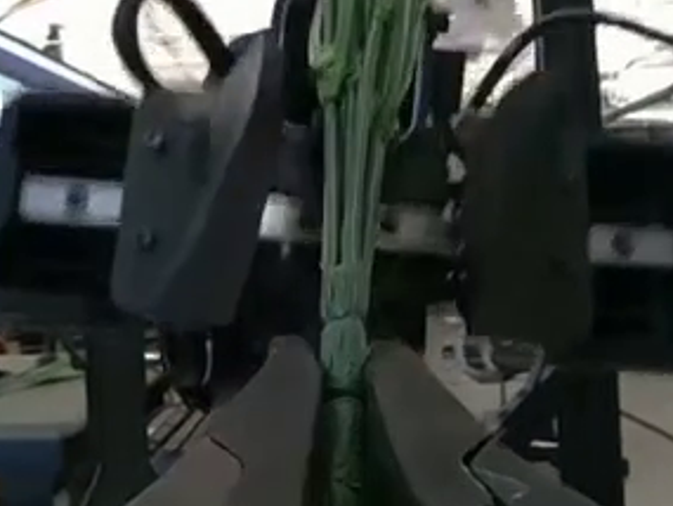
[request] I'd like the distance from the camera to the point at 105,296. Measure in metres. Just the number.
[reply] 0.183
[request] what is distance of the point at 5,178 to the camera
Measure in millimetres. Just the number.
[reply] 189
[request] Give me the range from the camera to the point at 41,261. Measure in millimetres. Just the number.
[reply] 189
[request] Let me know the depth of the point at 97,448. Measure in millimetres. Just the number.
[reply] 583
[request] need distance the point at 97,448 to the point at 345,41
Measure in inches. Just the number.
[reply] 21.3
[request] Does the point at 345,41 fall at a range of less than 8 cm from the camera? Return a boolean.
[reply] False
